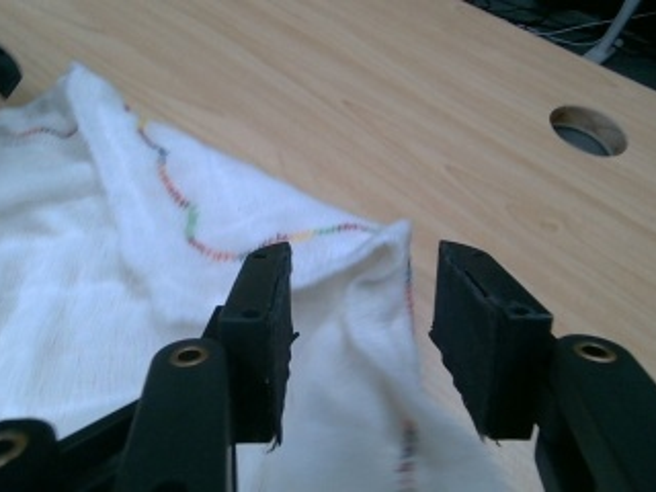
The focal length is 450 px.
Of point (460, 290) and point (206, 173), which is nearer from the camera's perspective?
point (460, 290)

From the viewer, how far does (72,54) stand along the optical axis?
27.2cm

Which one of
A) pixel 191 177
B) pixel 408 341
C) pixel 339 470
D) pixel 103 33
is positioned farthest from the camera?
pixel 103 33

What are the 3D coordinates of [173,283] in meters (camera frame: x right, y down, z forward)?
(-0.060, 0.015, 0.172)

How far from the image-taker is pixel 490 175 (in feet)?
0.818

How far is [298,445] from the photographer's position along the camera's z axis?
0.496 ft

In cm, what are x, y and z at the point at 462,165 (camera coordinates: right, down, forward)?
(7.6, -4.6, 25.1)

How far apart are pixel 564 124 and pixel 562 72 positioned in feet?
0.148

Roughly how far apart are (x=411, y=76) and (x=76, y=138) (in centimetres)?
20.5

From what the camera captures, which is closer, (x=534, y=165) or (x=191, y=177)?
(x=191, y=177)

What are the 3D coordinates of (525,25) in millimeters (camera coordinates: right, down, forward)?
(755, -842, 1691)

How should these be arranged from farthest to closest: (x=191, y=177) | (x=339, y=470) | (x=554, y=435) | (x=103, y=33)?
(x=103, y=33), (x=191, y=177), (x=339, y=470), (x=554, y=435)

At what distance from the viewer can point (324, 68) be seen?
292 millimetres

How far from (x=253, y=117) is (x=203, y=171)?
0.064 m

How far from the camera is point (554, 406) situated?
6.6 centimetres

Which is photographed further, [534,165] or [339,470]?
[534,165]

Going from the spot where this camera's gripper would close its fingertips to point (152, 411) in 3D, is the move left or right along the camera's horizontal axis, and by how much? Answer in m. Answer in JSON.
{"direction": "left", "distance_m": 0.031}

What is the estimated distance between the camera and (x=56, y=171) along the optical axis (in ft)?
0.632

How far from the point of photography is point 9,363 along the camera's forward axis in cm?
15.7

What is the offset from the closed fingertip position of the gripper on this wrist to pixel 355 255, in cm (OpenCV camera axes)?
(0.3, -0.3, 7.0)

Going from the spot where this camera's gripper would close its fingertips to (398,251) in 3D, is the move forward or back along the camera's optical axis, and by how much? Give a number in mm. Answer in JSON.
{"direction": "forward", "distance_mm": 79}

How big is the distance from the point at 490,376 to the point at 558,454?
14 millimetres

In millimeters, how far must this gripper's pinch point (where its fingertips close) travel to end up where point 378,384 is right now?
68

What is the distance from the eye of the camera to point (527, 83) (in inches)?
12.16

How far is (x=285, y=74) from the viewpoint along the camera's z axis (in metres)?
0.283

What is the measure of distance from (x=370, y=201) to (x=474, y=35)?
20.1 centimetres

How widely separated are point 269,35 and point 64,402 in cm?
25.8
